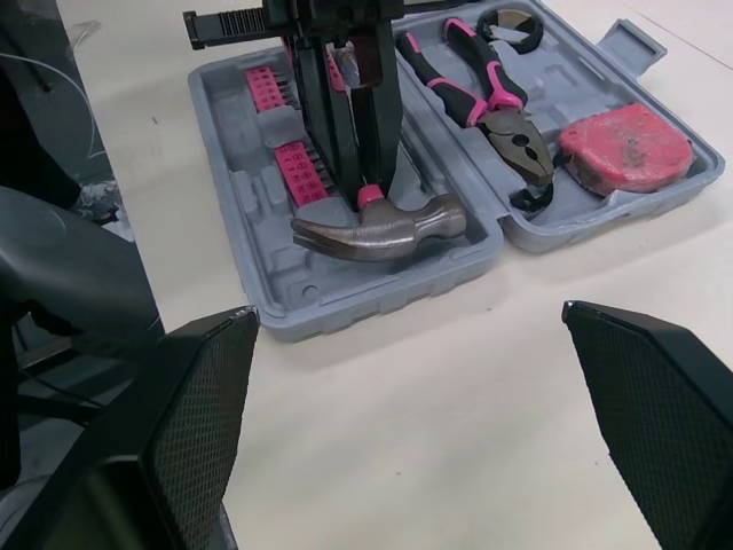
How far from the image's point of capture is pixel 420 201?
0.757 ft

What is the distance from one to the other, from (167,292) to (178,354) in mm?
161

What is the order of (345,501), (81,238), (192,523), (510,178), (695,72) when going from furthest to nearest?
(81,238), (695,72), (510,178), (345,501), (192,523)

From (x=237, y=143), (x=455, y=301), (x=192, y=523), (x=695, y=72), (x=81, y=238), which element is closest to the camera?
(x=192, y=523)

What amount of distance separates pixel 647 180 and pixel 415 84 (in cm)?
14.2

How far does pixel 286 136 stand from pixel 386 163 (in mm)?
81

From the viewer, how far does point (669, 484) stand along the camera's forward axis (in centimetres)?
6.8

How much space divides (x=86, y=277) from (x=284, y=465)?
0.27 metres

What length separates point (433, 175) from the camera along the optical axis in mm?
238

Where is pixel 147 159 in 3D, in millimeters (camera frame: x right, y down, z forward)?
(-135, -73, 272)

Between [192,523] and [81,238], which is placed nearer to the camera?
[192,523]

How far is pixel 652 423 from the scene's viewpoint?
72 millimetres

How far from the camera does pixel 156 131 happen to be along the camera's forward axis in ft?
0.94

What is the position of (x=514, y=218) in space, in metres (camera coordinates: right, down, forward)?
(0.070, -0.030, 0.217)

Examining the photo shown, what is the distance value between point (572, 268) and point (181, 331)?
0.621 ft

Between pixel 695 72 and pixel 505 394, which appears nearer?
pixel 505 394

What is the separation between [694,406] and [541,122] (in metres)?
0.23

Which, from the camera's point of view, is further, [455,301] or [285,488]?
[455,301]

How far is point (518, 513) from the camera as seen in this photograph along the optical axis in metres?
0.16

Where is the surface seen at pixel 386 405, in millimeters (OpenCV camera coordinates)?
(7, 51, 183)

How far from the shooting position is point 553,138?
25.4cm

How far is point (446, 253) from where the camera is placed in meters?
0.21

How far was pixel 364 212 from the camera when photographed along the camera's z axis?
200 millimetres
